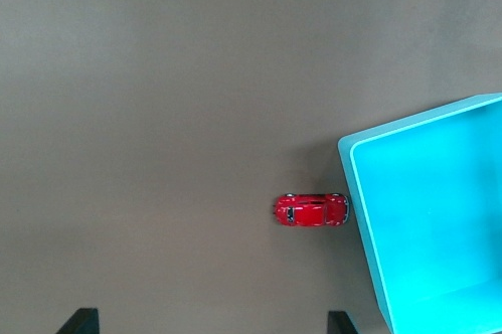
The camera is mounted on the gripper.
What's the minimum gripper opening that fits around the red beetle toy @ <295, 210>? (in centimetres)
4.6 centimetres
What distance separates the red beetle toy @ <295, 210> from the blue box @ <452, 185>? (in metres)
0.247 metres
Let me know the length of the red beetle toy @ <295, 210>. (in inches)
4.3 inches
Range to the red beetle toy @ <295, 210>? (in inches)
22.2 inches
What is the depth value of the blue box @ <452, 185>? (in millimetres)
589 millimetres
